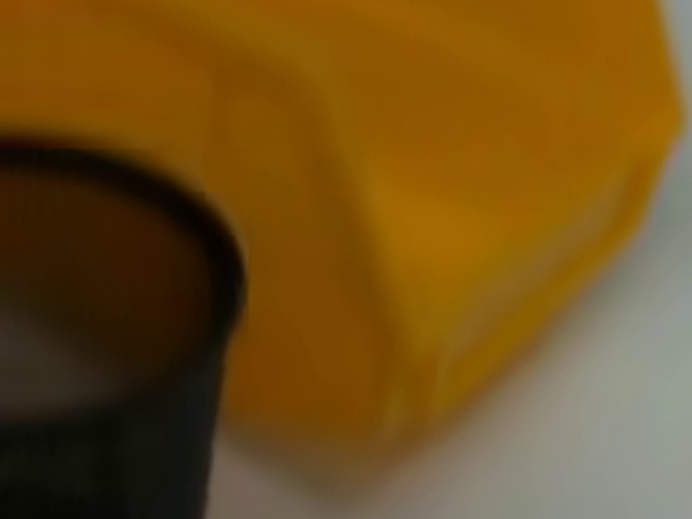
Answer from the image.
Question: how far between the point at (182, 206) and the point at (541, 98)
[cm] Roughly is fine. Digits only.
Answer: 17

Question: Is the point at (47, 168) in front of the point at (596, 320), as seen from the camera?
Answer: yep

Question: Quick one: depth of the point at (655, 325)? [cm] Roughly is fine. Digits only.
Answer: 47

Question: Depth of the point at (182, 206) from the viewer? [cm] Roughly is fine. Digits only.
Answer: 31

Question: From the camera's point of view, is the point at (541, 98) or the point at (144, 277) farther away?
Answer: point at (541, 98)

